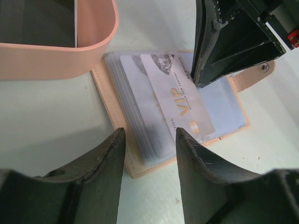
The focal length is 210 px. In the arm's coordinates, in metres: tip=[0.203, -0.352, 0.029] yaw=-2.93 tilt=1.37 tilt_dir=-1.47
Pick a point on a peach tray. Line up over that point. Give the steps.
Peach tray: at (42, 56)
Going straight down, the gripper lands at: (143, 137)
Error right in the image ~ -0.077 m
Error up in the image ~ 0.029 m
Image right, in the arm's axes = (cos(yaw), sin(yaw)) = (cos(-2.93), sin(-2.93)) = (-0.978, -0.210)
Image up, in the arm's axes = (-sin(yaw), cos(yaw)) = (0.210, -0.978)
Move = error right * image right + error up * image up = -0.077 * (-0.978, -0.210) + 0.029 * (0.210, -0.978) = (0.081, -0.012) m
New position = tip + move = (0.203, -0.352) + (0.081, -0.012) = (0.284, -0.364) m
Length of the move = sqrt(0.081**2 + (-0.012)**2) = 0.082 m
Already lined up (within 0.02 m)? 0.082 >= 0.02, so no
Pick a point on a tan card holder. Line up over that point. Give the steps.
Tan card holder: at (110, 102)
Going straight down, the gripper lands at: (143, 137)
Error right in the image ~ -0.025 m
Error up in the image ~ 0.027 m
Image right, in the arm's axes = (cos(yaw), sin(yaw)) = (cos(-2.93), sin(-2.93)) = (-0.978, -0.210)
Image up, in the arm's axes = (-sin(yaw), cos(yaw)) = (0.210, -0.978)
Move = error right * image right + error up * image up = -0.025 * (-0.978, -0.210) + 0.027 * (0.210, -0.978) = (0.030, -0.021) m
New position = tip + move = (0.203, -0.352) + (0.030, -0.021) = (0.233, -0.373) m
Length of the move = sqrt(0.030**2 + (-0.021)**2) = 0.037 m
Already lined up (within 0.02 m)? 0.037 >= 0.02, so no
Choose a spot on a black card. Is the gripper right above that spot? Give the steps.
Black card: at (30, 17)
Going straight down, the gripper lands at: (143, 137)
Error right in the image ~ -0.093 m
Error up in the image ~ 0.072 m
Image right, in the arm's axes = (cos(yaw), sin(yaw)) = (cos(-2.93), sin(-2.93)) = (-0.978, -0.210)
Image up, in the arm's axes = (-sin(yaw), cos(yaw)) = (0.210, -0.978)
Move = error right * image right + error up * image up = -0.093 * (-0.978, -0.210) + 0.072 * (0.210, -0.978) = (0.106, -0.051) m
New position = tip + move = (0.203, -0.352) + (0.106, -0.051) = (0.309, -0.403) m
Length of the move = sqrt(0.106**2 + (-0.051)**2) = 0.118 m
Lined up (within 0.02 m)? 0.118 >= 0.02, so no
